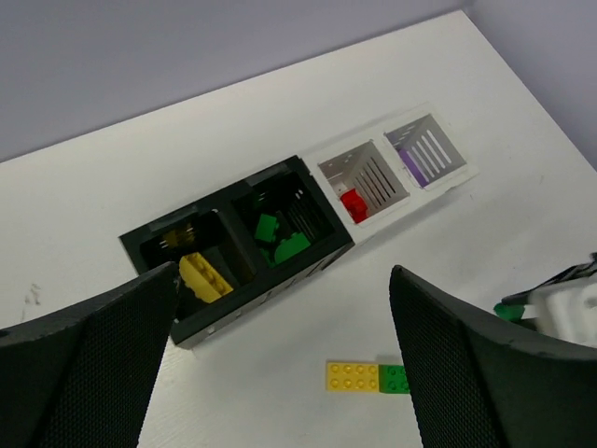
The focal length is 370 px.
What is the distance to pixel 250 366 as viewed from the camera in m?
0.423

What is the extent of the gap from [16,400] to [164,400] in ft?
1.239

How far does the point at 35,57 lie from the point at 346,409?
50.2cm

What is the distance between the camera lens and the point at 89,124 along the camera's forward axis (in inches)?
18.52

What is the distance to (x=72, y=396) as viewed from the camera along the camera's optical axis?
0.263ft

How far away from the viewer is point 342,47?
624 mm

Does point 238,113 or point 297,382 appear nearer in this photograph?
point 297,382

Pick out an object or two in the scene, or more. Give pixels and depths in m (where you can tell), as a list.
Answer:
- red brick (354, 206)
- yellow brick (206, 274): 0.406 m

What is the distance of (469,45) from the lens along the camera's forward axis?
2.273ft

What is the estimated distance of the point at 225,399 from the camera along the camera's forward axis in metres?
0.407

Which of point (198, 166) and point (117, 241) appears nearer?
point (117, 241)

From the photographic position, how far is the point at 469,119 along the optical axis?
62.6cm

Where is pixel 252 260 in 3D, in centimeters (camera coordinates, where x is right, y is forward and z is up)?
(-4.1, 33.3, -3.1)

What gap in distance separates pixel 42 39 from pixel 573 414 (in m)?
0.457

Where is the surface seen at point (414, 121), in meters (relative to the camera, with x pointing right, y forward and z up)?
(0.139, 0.431, 0.124)

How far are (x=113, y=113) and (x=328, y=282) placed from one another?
35.9cm

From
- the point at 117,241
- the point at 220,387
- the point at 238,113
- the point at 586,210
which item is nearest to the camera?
the point at 220,387

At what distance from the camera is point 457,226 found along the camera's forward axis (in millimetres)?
547
